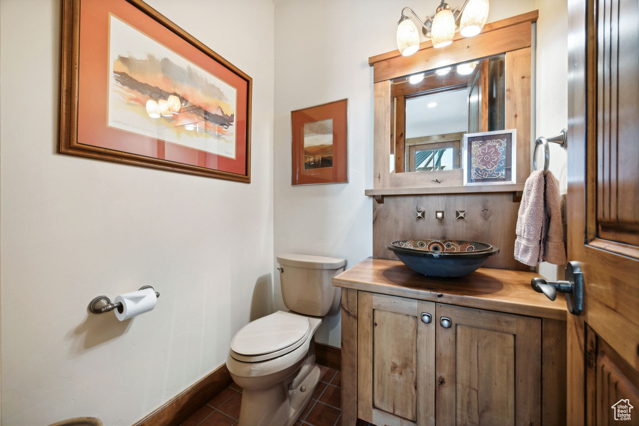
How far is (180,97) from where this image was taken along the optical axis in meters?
1.24

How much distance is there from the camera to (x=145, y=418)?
43.0 inches

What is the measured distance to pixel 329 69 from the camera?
169cm

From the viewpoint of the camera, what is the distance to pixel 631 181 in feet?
1.22

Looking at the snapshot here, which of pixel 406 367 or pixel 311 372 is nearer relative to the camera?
pixel 406 367

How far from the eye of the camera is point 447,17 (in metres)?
1.19

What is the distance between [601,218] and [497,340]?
1.88 ft

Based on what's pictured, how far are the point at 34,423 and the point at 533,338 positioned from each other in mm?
1714

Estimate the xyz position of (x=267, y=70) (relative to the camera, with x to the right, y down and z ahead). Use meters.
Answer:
(-0.41, -1.13, 1.86)

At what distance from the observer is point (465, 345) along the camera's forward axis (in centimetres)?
87

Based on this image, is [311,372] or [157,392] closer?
[157,392]

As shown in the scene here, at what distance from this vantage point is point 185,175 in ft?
4.19

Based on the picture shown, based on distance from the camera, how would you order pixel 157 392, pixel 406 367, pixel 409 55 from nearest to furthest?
pixel 406 367 < pixel 157 392 < pixel 409 55

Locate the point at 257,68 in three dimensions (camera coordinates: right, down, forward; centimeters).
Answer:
(-46, -108, 176)

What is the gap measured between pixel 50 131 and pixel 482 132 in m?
1.89

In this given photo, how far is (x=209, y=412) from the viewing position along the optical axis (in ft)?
4.24

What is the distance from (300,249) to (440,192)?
1021mm

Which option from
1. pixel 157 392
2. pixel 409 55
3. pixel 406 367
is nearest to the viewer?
pixel 406 367

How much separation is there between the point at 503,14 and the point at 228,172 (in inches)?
69.2

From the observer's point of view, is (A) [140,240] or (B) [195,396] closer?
(A) [140,240]

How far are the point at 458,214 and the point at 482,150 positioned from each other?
360 mm

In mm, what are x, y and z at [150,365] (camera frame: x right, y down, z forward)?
(-808, 729, 1123)

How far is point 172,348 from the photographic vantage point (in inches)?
47.9
